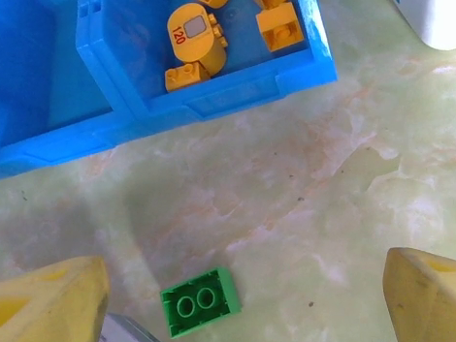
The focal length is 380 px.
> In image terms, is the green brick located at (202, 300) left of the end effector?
Yes.
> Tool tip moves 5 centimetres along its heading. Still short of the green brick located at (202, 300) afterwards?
Yes.
